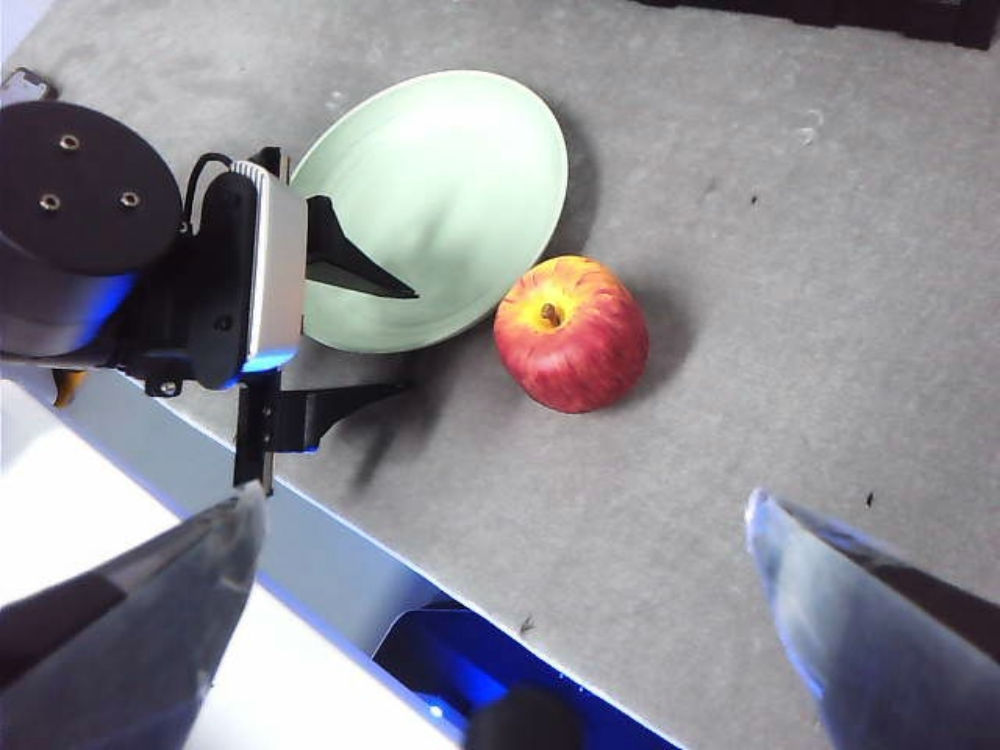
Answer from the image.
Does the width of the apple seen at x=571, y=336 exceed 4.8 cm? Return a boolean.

true

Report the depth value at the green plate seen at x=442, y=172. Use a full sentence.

From the lens, the green plate seen at x=442, y=172 is about 46 cm away.

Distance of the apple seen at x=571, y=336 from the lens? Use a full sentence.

The distance from the camera to the apple seen at x=571, y=336 is 31 cm.

